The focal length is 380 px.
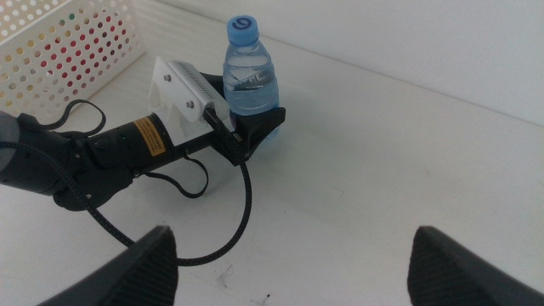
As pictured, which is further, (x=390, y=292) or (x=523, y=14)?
(x=523, y=14)

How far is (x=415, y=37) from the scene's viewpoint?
1.674ft

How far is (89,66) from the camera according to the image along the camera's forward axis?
545mm

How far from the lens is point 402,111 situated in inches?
21.19

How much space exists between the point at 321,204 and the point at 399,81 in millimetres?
248

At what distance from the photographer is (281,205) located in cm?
45.1

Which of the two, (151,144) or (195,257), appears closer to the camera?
(151,144)

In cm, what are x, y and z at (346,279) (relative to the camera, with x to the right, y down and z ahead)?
(8.2, 12.8, 39.7)

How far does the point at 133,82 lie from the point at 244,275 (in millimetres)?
348

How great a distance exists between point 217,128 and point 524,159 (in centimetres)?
39.0

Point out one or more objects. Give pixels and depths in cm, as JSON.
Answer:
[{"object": "bottle", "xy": [249, 72], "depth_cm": 40.7}, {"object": "dustbin", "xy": [51, 43], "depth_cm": 47.4}]

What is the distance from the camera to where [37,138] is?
0.31m

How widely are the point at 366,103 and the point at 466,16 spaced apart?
15.9 centimetres

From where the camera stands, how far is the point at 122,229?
0.44 meters

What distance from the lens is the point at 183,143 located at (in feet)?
1.27

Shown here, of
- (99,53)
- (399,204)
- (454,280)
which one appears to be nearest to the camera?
(454,280)

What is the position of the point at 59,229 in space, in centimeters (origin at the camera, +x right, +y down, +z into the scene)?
(-23.5, 8.4, 43.9)

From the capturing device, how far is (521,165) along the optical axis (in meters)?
0.48
